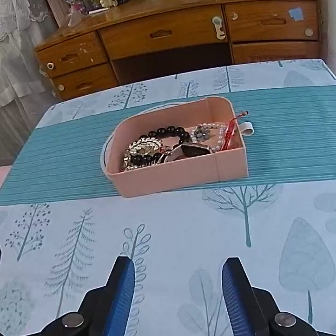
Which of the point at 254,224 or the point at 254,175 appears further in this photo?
the point at 254,175

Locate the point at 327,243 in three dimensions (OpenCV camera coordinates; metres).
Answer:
(0.177, 0.081, 0.276)

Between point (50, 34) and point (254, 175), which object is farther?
point (50, 34)

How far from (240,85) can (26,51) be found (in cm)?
117.3

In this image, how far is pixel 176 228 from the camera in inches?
13.22

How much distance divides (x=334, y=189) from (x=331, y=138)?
0.351 ft

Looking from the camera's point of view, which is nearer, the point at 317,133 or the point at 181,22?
the point at 317,133

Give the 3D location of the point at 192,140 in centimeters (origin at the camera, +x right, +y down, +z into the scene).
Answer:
(4.0, -4.5, 46.1)

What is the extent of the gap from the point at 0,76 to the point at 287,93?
53.76 inches

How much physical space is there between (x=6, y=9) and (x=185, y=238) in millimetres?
1434

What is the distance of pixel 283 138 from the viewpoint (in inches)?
16.42

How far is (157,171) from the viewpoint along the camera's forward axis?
15.13 inches

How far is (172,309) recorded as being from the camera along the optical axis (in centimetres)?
26.3

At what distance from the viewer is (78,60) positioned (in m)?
1.198

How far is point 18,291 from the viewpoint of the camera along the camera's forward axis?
0.324 meters

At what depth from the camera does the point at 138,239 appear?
33.7 cm

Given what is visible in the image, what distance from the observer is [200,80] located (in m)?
0.605
